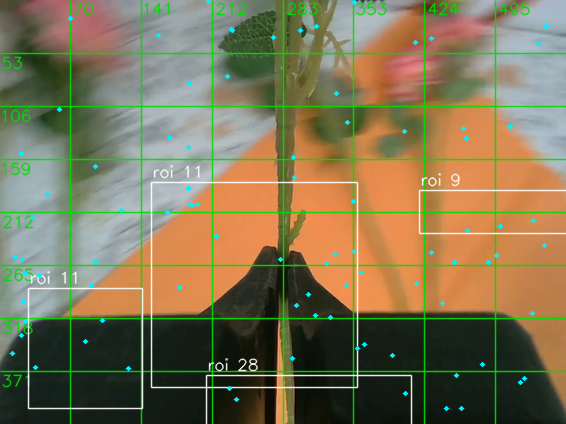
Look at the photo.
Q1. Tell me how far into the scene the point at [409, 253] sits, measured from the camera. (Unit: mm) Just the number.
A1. 402

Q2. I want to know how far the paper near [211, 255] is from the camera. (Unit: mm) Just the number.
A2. 344

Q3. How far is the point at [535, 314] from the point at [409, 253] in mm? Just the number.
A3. 208

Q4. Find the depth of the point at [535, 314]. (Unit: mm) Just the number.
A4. 449

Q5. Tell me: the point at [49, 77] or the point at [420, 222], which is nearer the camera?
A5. point at [49, 77]

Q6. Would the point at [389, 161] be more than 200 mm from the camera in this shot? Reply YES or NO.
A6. YES.

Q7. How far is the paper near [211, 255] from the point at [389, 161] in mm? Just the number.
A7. 232

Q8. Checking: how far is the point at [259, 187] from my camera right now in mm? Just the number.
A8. 364

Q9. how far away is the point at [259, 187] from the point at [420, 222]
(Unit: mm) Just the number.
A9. 198

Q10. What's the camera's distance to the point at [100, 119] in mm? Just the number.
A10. 328

